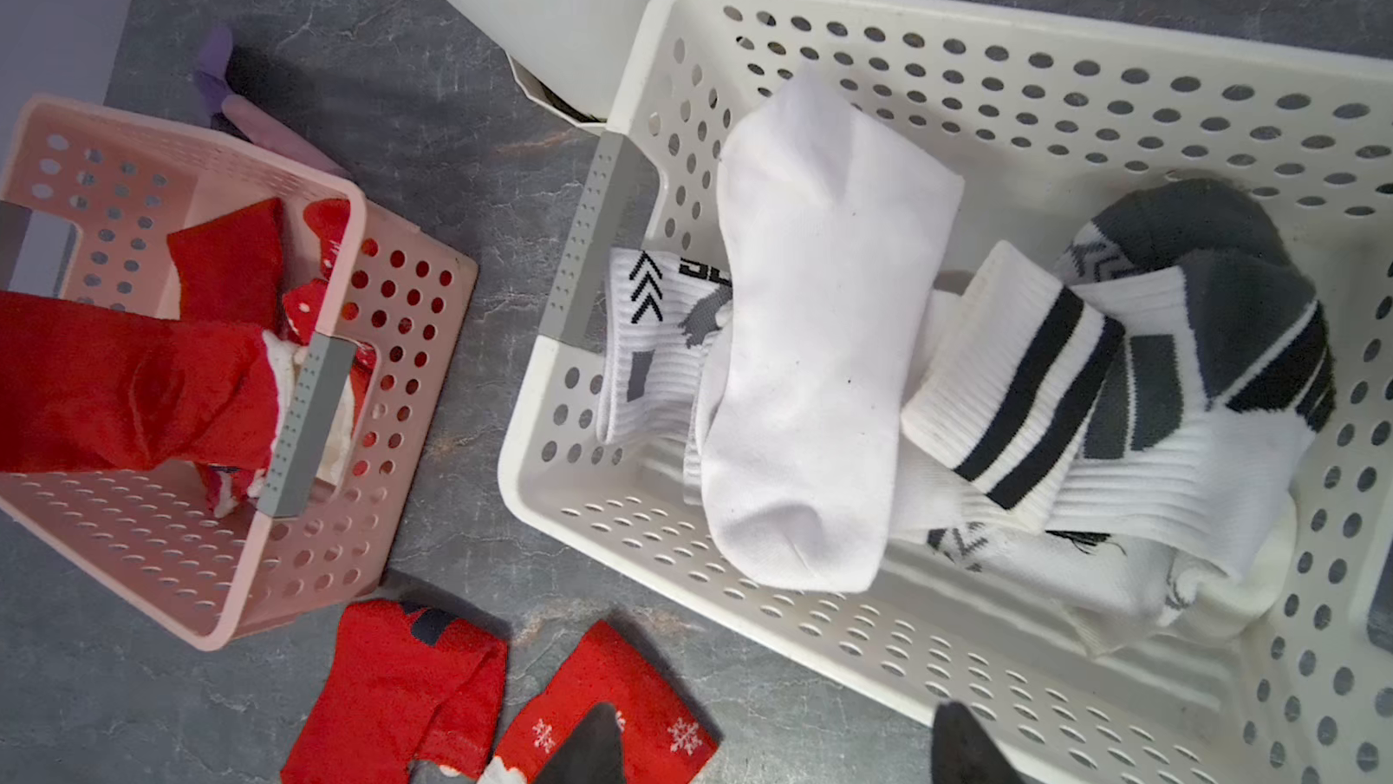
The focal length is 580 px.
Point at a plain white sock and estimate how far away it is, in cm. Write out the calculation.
Pixel: (833, 198)
Edges: (754, 577), (855, 109)
Size in the image = √((855 - 754)² + (577 - 109)²) = 479 px
True size ≈ 16.1 cm
Distance from the camera = focal length × true size / size in the image = 580 × 16.1 / 479 = 19.5 cm
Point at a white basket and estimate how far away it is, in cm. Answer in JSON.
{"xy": [1290, 754], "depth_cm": 18.1}
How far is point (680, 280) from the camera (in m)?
0.257
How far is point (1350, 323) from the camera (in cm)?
21.5
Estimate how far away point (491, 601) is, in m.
0.316
